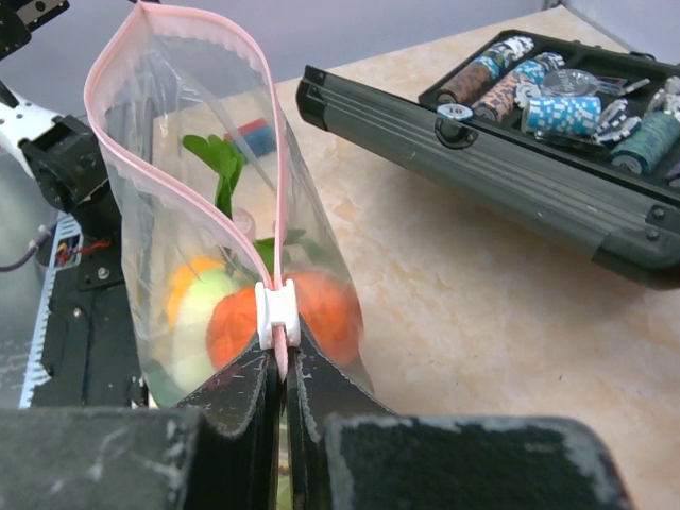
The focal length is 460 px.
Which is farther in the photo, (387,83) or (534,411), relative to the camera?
(387,83)

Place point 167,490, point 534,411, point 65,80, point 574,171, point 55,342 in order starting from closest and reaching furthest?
1. point 167,490
2. point 574,171
3. point 534,411
4. point 55,342
5. point 65,80

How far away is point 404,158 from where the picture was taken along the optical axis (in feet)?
1.19

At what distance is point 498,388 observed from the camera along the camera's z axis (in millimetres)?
400

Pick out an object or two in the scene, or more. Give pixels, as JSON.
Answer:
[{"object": "pink zipper", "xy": [279, 228]}]

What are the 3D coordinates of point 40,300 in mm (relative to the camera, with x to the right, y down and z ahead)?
(-352, 53, 506)

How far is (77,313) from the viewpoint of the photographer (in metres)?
0.48

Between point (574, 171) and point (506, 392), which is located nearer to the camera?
point (574, 171)

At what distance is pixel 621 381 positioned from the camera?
394 mm

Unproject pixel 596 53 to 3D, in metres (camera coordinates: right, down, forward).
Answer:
(0.320, -0.252, 0.604)

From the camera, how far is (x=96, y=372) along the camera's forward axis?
1.444 ft

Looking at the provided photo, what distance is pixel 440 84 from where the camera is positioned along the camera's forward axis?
0.60 metres

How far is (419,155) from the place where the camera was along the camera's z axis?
353 mm

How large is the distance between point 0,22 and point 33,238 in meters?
0.40

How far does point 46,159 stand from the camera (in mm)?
447

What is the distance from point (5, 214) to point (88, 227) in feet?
0.64

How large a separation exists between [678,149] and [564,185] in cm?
27.2

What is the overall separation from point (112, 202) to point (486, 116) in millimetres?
449
